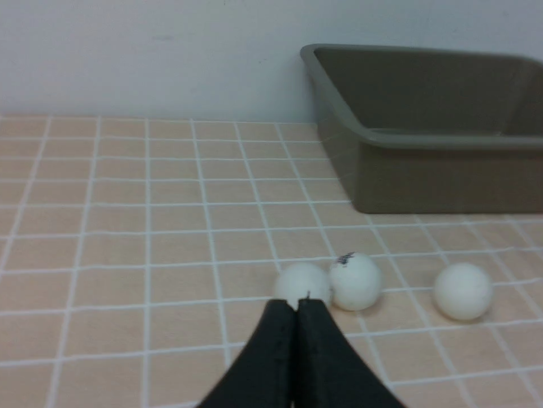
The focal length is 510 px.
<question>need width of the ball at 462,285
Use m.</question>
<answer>Approximately 0.040 m</answer>
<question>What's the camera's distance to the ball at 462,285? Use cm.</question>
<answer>Approximately 35.0 cm</answer>
